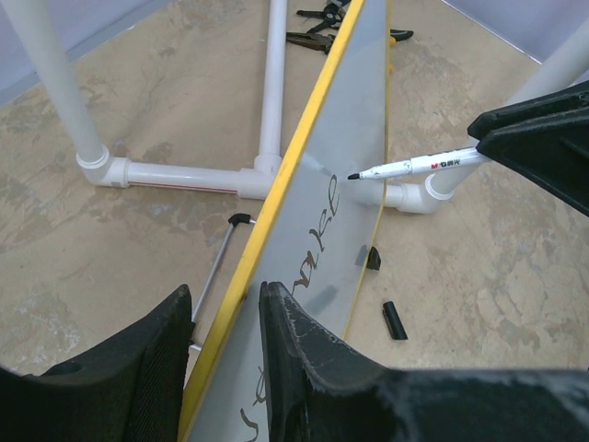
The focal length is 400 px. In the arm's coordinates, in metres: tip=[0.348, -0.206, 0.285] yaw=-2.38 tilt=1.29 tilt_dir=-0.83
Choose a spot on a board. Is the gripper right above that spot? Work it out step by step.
Board: at (311, 239)
Going straight down, the gripper lands at: (232, 289)
Gap right in the image: about 0.041 m
Gap up in the image: about 0.041 m
Image right, in the arm's axes = (cos(yaw), sin(yaw)) = (cos(-2.38), sin(-2.38)) = (-0.724, -0.690)
Image up, in the arm's axes = (-sin(yaw), cos(yaw)) = (0.690, -0.724)
Move = gap right * image right + gap up * image up = 0.041 * (-0.724, -0.690) + 0.041 * (0.690, -0.724) = (-0.001, -0.058) m
Target = tip + move = (0.348, -0.206) + (-0.001, -0.058) = (0.347, -0.264) m
Length of the move = sqrt((-0.001)^2 + (-0.058)^2) = 0.058 m
Lined up (within 0.02 m)? 0.058 >= 0.02, so no
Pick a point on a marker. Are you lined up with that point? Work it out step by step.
Marker: at (463, 157)
Going straight down, the gripper lands at: (232, 289)
Gap right in the image: about 0.124 m
Gap up in the image: about 0.084 m
Image right, in the arm's axes = (cos(yaw), sin(yaw)) = (cos(-2.38), sin(-2.38)) = (-0.724, -0.690)
Image up, in the arm's axes = (-sin(yaw), cos(yaw)) = (0.690, -0.724)
Move = gap right * image right + gap up * image up = 0.124 * (-0.724, -0.690) + 0.084 * (0.690, -0.724) = (-0.032, -0.146) m
Target = tip + move = (0.348, -0.206) + (-0.032, -0.146) = (0.316, -0.352) m
Length of the move = sqrt((-0.032)^2 + (-0.146)^2) = 0.149 m
Lined up (within 0.02 m)? 0.149 >= 0.02, so no
